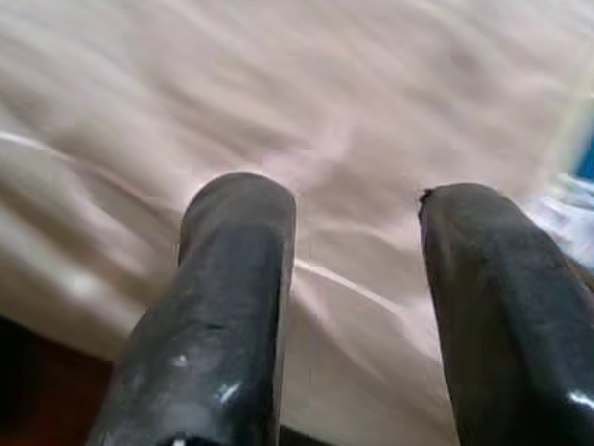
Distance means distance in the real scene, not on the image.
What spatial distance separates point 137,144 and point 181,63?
0.037m

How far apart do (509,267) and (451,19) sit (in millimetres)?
205

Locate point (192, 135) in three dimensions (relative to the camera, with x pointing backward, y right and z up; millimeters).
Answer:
(-232, -42, 35)

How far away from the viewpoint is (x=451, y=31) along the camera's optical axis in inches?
9.66

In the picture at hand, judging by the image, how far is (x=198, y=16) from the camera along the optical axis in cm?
23.3

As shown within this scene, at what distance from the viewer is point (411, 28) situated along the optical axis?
24.3 cm

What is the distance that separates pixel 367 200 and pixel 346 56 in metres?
0.061

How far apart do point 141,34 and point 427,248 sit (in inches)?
6.85

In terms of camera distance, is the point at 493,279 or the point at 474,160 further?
the point at 474,160

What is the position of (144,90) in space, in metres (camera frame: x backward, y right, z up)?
(-0.231, -0.062, 0.053)

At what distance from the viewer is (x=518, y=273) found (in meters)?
0.067

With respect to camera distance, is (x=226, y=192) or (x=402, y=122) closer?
(x=226, y=192)

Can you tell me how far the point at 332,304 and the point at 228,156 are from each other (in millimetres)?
73

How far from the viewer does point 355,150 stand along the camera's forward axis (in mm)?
238

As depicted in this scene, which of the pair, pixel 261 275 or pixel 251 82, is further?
pixel 251 82

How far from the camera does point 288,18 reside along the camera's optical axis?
0.237m

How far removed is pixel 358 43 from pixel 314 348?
128 millimetres

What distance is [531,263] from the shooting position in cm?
6.9

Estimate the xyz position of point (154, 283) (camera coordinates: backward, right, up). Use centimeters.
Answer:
(-24.2, -5.9, -2.4)

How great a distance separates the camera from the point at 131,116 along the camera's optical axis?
0.230 meters

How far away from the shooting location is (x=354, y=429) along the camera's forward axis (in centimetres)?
26.4
